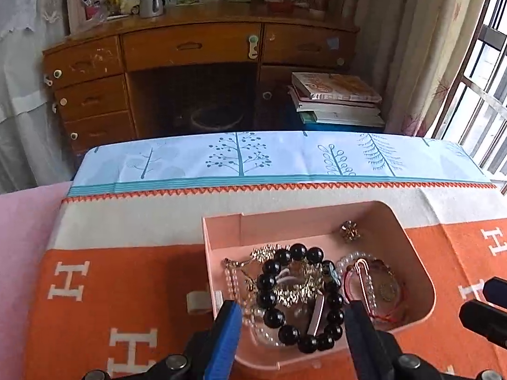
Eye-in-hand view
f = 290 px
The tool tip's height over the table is 4.3 inches.
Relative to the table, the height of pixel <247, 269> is 0.6 inches.
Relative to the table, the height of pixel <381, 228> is 1.0 inches.
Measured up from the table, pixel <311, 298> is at 1.0 inches.
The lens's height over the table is 9.1 inches.
